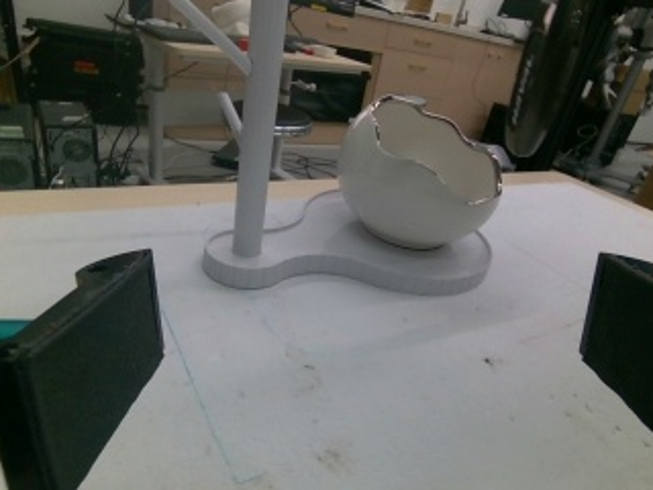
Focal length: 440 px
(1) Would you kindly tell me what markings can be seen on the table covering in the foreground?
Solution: It has thin bluish lines and some small dark smudges.
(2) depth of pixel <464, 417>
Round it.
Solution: approx. 24 cm
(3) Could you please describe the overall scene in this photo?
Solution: A white bowl shaped like a cracked egg rests on a pale stand with an upright post, on a white-covered table. Two black gripper fingers reach in from the sides. Behind the table is a cluttered room with drawers, a round stool, cables and computer equipment.
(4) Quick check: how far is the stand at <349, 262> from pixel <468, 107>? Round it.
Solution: approx. 309 cm
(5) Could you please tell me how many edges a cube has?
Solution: A cube has 12 edges.
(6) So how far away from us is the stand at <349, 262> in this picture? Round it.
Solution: approx. 33 cm
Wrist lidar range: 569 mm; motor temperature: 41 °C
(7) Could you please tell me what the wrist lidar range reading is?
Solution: The wrist lidar range reading is 569 mm.
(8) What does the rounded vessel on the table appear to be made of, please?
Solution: It appears to be made of glazed ceramic.
